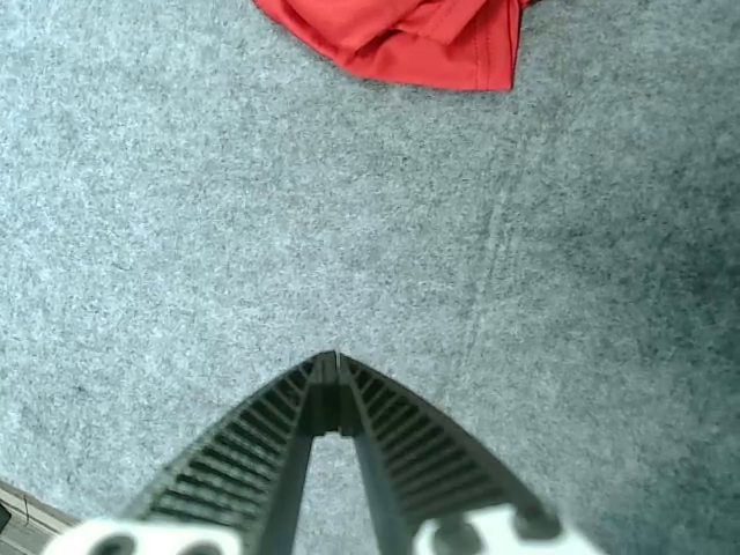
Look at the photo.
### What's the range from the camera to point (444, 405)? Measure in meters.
0.27 meters

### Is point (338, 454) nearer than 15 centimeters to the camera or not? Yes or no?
no

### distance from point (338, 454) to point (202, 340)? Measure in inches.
4 inches

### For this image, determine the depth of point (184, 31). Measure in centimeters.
32 centimeters

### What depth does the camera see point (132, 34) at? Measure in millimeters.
329 millimeters

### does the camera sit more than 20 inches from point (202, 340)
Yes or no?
no

